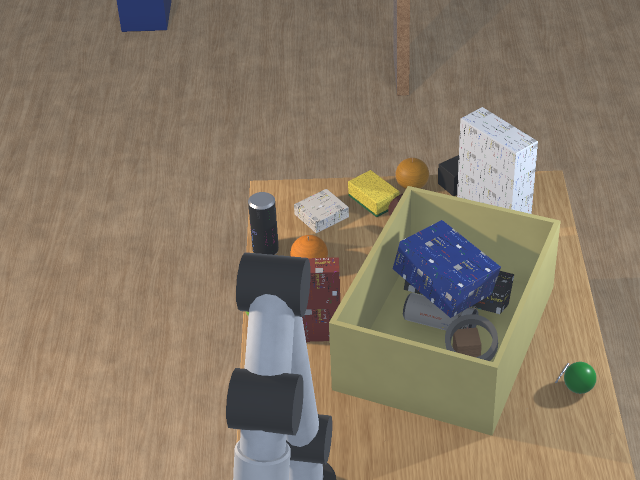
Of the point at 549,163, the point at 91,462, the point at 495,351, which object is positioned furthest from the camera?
the point at 549,163

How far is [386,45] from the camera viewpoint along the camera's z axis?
178.53 inches

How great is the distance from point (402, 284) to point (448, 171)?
12.25 inches

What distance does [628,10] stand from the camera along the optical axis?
464.8cm

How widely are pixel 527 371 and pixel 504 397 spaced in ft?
0.346

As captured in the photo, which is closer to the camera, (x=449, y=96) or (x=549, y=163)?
(x=549, y=163)

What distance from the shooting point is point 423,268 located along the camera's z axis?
2.397 metres

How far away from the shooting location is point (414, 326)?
248.6 centimetres

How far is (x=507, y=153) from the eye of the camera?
256.8 cm

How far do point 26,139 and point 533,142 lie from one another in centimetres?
211.8

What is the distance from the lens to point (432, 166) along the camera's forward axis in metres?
4.017

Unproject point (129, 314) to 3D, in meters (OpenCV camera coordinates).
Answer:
(-0.516, 0.202, 3.575)

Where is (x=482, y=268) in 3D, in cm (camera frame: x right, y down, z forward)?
(29.5, 5.2, 239.9)

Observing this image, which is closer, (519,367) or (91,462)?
(519,367)

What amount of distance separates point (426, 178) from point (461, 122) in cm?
17.4

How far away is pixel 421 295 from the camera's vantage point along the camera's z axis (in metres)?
2.477

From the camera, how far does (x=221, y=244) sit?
3.779 metres
